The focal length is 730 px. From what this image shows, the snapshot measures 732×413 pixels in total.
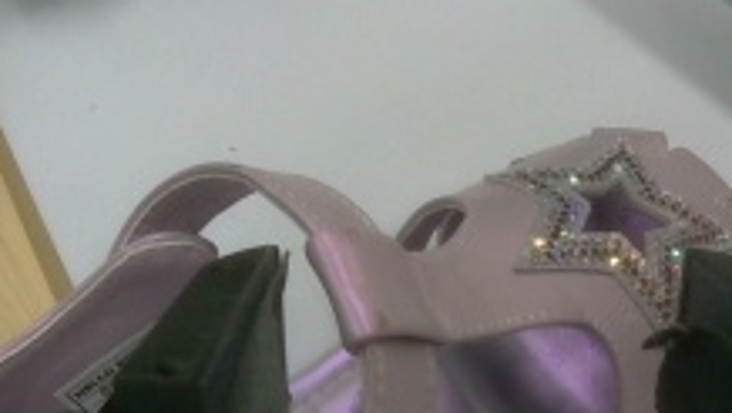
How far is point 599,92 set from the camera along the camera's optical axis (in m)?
0.227

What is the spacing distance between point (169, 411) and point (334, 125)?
15.9cm

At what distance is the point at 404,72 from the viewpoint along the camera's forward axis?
234 mm

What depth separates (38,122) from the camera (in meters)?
0.223

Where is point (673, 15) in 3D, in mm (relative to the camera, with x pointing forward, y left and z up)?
(251, -107, 66)

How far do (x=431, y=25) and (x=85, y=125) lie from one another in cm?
11.5

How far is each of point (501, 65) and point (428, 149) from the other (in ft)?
0.148

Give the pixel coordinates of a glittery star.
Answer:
(609, 219)

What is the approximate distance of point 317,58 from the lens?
0.787ft

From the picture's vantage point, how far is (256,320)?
0.274 feet

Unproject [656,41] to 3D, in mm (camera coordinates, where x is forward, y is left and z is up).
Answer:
(241, -97, 55)

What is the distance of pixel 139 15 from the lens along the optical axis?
255 millimetres

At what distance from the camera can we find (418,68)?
0.773 feet

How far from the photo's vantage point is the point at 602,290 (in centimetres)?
10.6

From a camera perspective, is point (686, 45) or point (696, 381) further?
point (686, 45)

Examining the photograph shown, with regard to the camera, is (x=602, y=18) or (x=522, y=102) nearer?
(x=522, y=102)

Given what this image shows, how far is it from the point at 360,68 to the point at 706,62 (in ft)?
0.371

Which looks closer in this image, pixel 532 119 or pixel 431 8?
pixel 532 119
